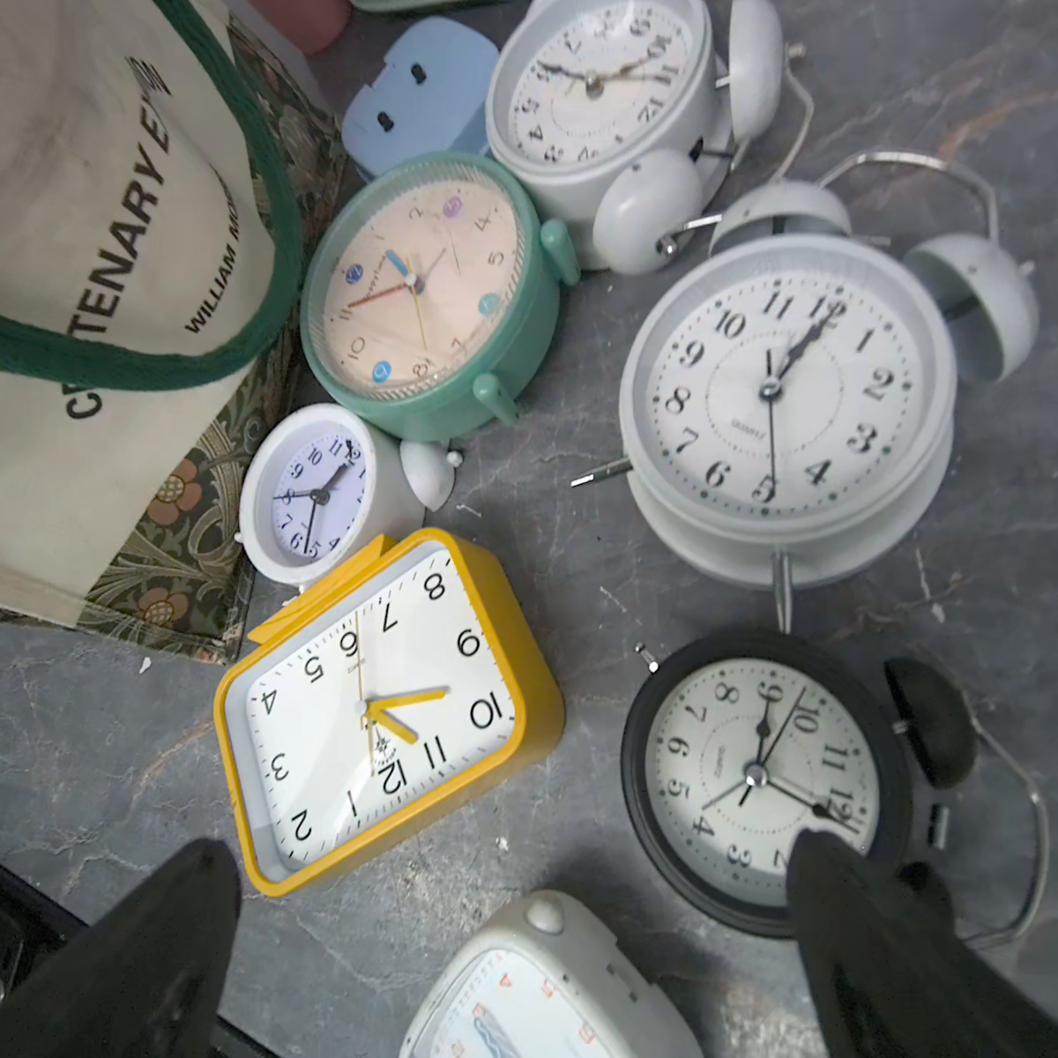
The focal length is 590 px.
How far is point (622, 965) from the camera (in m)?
0.20
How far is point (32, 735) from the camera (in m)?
0.40
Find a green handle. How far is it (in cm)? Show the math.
Position in the image: (556, 236)
Opposite edges: (549, 220), (570, 285)
Size in pixels = √((570 − 549)² + (285 − 220)²) = 68 px
Real size ≈ 2.8 cm
Depth = focal length × real size ÷ size in pixels = 590 × 2.8 ÷ 68 = 24.3 cm
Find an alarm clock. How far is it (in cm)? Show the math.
Position in the image: (603, 85)
Opposite edges: (488, 134), (756, 134)
Size in pixels = 756 − 488 = 268 px
Real size ≈ 11.8 cm
Depth = focal length × real size ÷ size in pixels = 590 × 11.8 ÷ 268 = 26.0 cm
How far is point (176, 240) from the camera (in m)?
0.22
